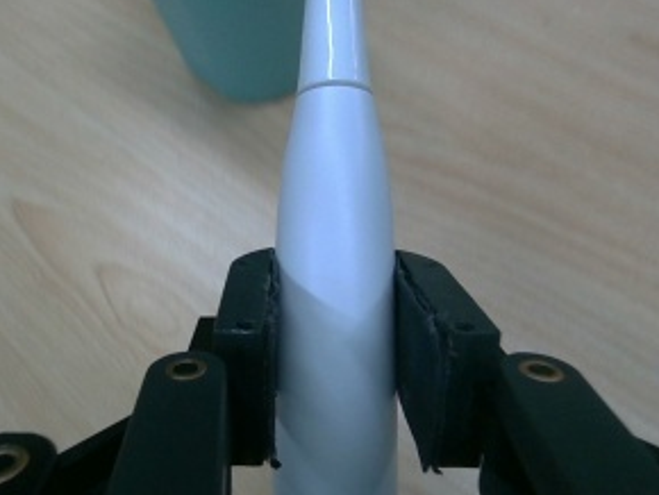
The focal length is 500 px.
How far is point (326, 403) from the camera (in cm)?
8.8
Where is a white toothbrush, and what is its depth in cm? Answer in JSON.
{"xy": [332, 328], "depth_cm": 8.9}
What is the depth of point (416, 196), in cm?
19.9
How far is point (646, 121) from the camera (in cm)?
20.2
